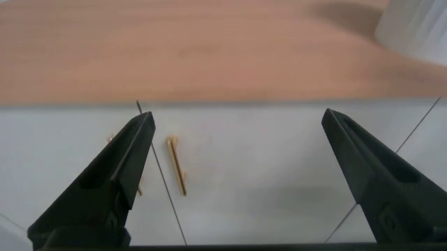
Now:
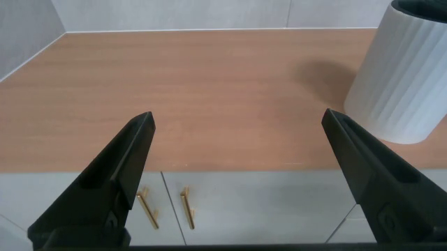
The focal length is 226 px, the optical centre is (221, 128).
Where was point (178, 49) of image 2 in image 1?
out of view
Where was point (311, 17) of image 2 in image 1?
out of view
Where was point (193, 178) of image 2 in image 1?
[181, 111]
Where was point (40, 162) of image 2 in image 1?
out of view
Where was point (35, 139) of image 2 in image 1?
out of view
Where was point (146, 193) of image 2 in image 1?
hidden
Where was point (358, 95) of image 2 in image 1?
[401, 7]
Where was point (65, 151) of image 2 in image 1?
[12, 79]
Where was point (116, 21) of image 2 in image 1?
out of view
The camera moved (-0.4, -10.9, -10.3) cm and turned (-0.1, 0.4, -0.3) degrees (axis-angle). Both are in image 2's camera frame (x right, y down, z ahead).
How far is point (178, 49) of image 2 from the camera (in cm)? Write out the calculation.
In image 1: out of view, so can't triangulate
Estimated depth ≈ 68.0 cm
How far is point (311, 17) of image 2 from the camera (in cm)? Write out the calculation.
In image 1: out of view, so can't triangulate
Estimated depth ≈ 76.9 cm
